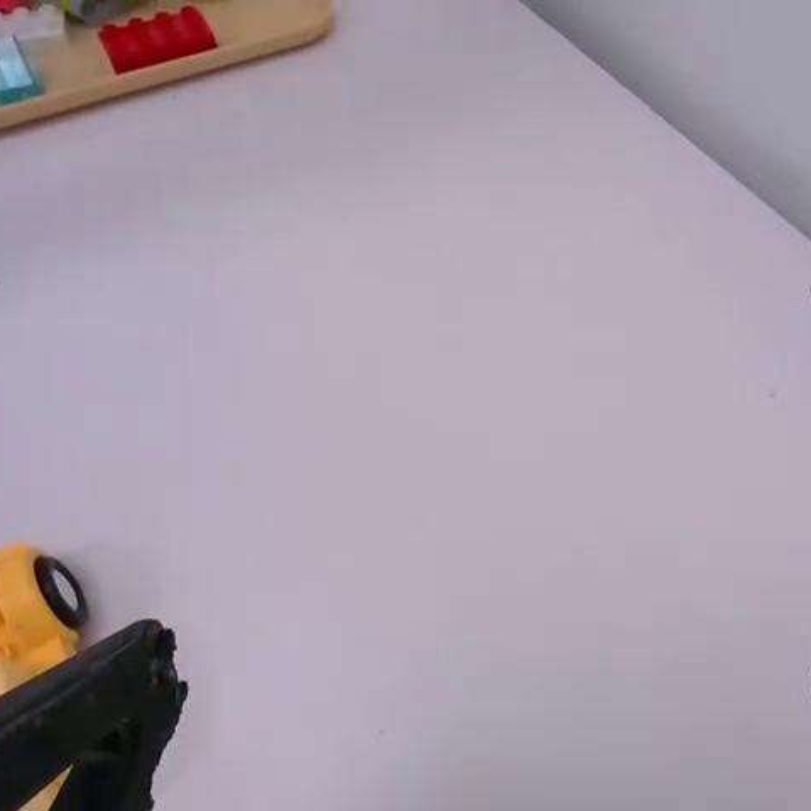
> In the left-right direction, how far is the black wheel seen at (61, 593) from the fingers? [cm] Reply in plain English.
Probably 15.3 cm to the left.
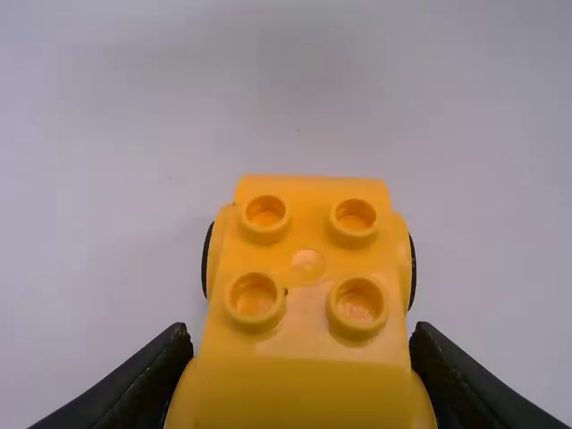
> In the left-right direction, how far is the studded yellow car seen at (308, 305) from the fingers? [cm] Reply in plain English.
Probably 0.2 cm to the right.
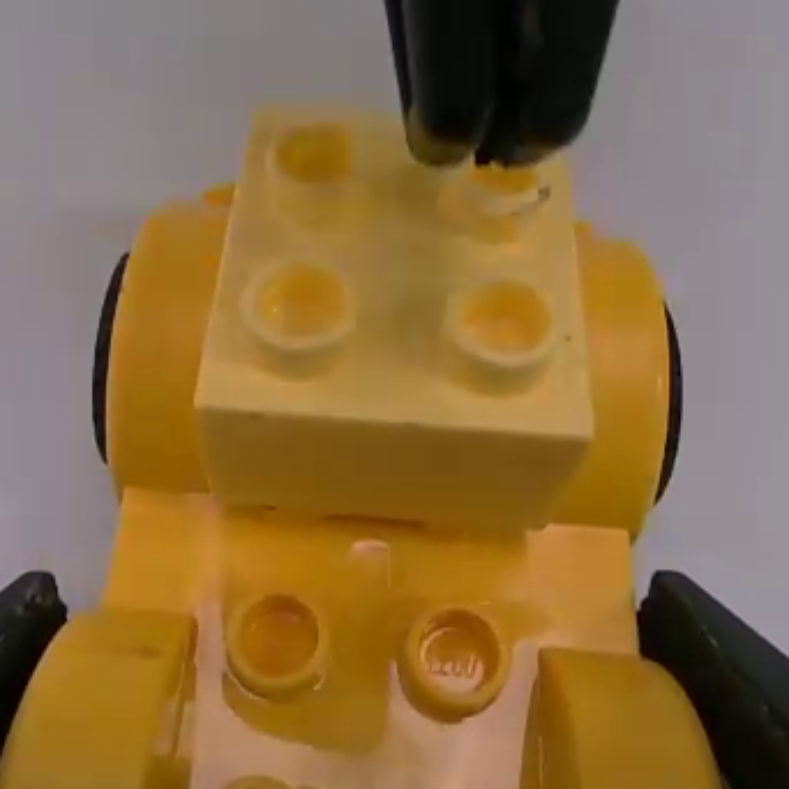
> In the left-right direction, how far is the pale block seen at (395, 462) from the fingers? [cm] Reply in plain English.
Probably 0.5 cm to the right.
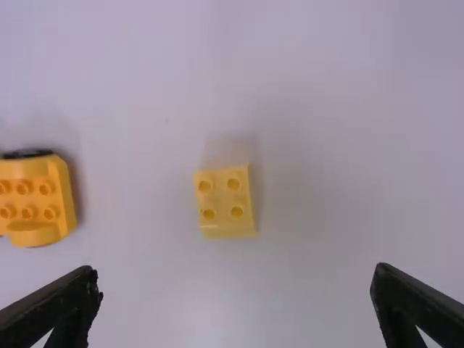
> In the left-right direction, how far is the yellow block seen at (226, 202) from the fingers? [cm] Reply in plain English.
Probably 0.5 cm to the left.
